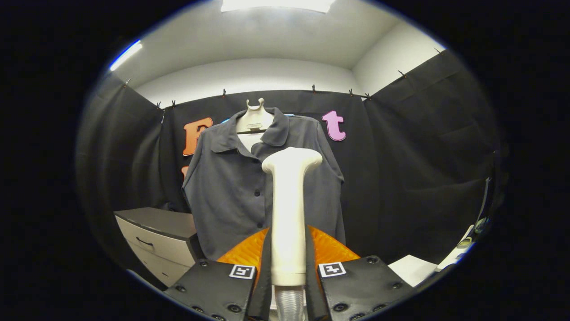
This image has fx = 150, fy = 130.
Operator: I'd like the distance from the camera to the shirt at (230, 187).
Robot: Approx. 35.1 centimetres.
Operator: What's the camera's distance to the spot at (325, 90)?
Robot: Approx. 126.3 centimetres.
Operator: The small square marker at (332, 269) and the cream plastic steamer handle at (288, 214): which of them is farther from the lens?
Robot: The cream plastic steamer handle.
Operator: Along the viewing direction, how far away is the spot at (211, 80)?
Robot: Approx. 130.4 centimetres.
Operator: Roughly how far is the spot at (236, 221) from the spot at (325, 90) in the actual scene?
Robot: Approx. 144.5 centimetres.
